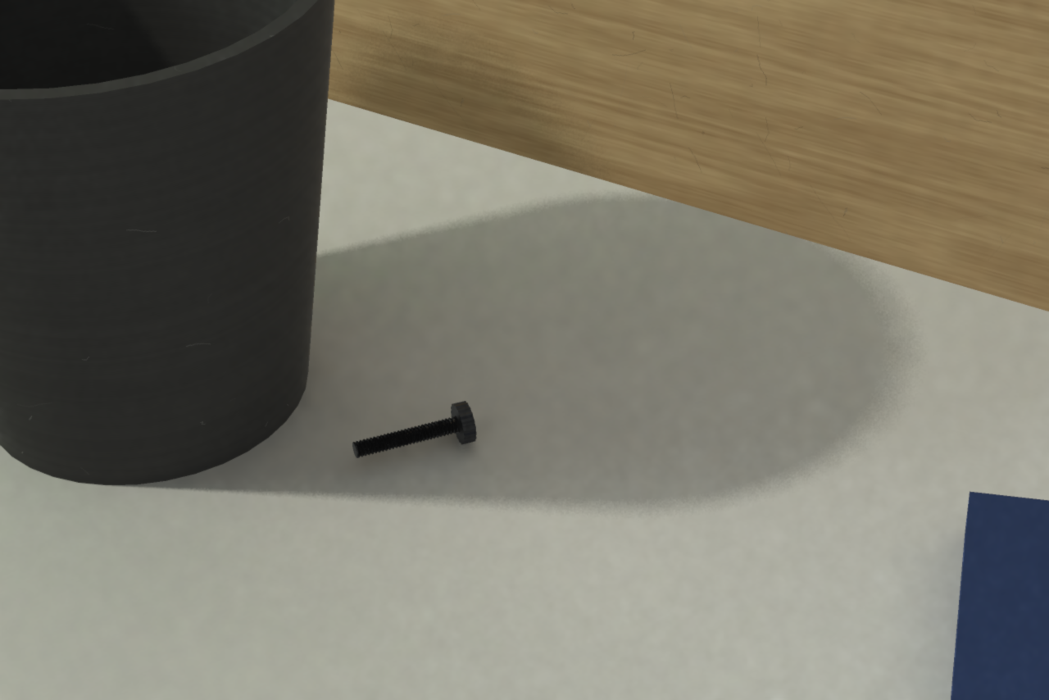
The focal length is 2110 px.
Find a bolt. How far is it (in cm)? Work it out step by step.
Location: (423, 432)
Edges: (353, 450), (474, 420)
Size in pixels = √((474 - 353)² + (450 - 420)²) = 125 px
Actual size ≈ 2.1 cm
Depth = focal length · actual size / size in pixels = 2110 · 2.1 / 125 = 35.4 cm
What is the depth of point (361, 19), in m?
0.793
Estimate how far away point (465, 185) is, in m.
0.430
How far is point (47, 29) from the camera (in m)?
0.372
